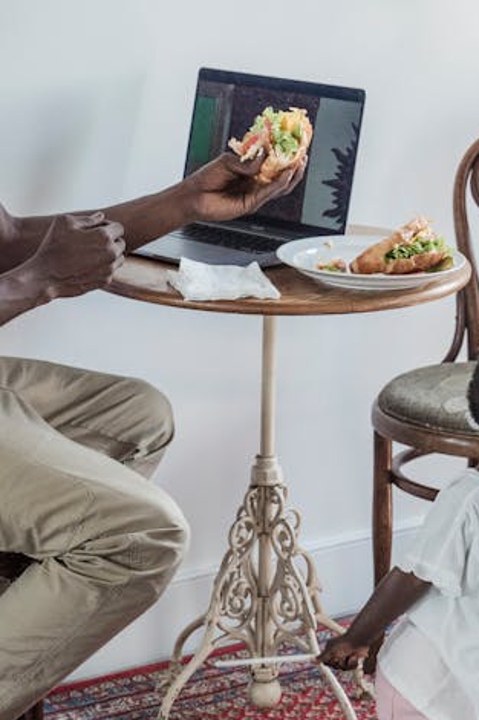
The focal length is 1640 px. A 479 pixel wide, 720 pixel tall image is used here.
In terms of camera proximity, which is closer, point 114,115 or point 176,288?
point 176,288

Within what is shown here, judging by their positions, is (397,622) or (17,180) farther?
(17,180)

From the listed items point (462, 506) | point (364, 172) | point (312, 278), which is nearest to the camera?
point (462, 506)

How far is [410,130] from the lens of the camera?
310cm

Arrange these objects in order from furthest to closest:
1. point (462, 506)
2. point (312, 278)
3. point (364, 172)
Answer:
point (364, 172) → point (312, 278) → point (462, 506)

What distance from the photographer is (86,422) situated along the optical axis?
245 cm

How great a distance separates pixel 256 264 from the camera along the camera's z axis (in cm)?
238

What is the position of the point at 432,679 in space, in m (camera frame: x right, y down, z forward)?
(0.23, 0.38, 2.03)

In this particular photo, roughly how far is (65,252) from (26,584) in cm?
43

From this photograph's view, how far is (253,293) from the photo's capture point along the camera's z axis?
7.44ft

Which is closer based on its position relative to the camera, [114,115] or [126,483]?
[126,483]

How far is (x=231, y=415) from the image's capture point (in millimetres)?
3000

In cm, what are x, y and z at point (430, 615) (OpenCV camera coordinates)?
(23, 31, 203)

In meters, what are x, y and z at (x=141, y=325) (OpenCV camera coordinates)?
(-0.17, -0.06, 2.85)

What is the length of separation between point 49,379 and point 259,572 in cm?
49

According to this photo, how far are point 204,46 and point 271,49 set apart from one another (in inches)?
5.6

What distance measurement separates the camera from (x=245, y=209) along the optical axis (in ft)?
8.08

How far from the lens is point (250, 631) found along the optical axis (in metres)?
2.70

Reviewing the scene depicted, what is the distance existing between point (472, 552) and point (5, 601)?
0.59 meters

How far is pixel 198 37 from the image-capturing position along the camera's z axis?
110 inches

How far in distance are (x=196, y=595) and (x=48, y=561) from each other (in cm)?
94

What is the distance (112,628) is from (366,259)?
651 millimetres

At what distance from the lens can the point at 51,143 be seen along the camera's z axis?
268cm
